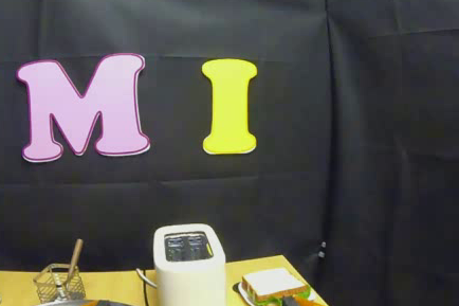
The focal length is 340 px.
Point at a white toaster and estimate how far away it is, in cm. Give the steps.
Position in the image: (188, 275)
Edges: (155, 279), (227, 273)
Apparent span = √((227 - 155)² + (279 - 273)²) = 72 px
Physical span ≈ 12.3 cm
Distance = focal length × physical span / apparent span = 340 × 12.3 / 72 = 58.1 cm
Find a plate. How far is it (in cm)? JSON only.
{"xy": [244, 298], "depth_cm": 63.6}
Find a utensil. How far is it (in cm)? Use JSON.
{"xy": [77, 249], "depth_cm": 69.6}
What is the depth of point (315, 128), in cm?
105.5
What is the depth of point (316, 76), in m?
1.040
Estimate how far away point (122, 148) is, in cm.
95.3
